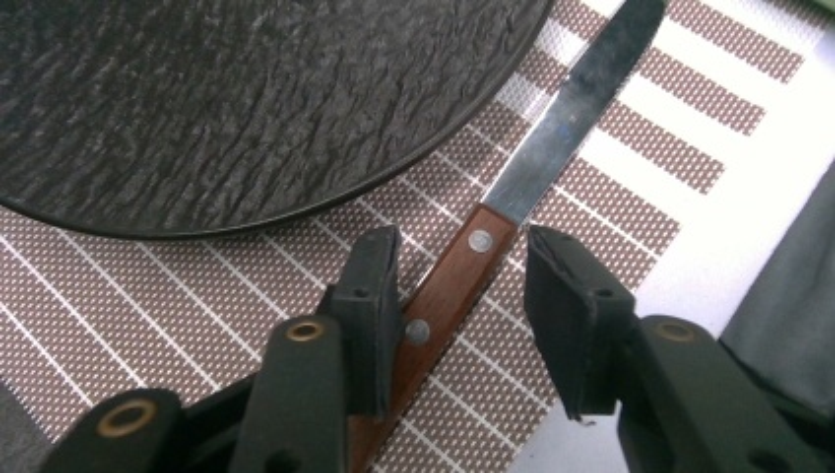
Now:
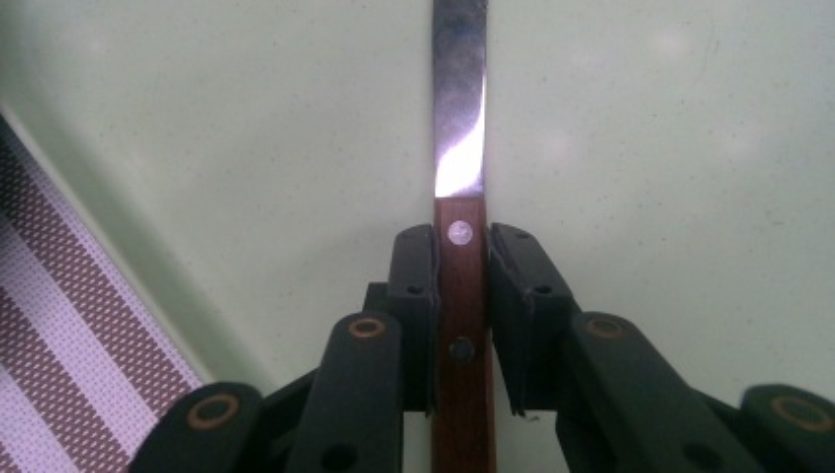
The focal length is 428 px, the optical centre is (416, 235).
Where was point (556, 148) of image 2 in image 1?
out of view
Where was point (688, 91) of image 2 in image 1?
out of view
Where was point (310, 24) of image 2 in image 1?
out of view
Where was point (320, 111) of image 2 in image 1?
out of view
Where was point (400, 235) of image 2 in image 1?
moved
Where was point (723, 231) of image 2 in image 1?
out of view
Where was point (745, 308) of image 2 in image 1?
out of view
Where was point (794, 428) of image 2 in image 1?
on the gripper
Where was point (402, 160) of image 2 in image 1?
out of view
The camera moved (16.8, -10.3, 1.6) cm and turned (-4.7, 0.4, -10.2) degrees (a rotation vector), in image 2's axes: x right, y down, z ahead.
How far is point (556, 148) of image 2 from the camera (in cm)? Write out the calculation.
In image 1: out of view, so can't triangulate
Depth by eye ≈ 11.6 cm
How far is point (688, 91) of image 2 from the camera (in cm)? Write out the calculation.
In image 1: out of view, so can't triangulate
Depth by eye ≈ 11.8 cm
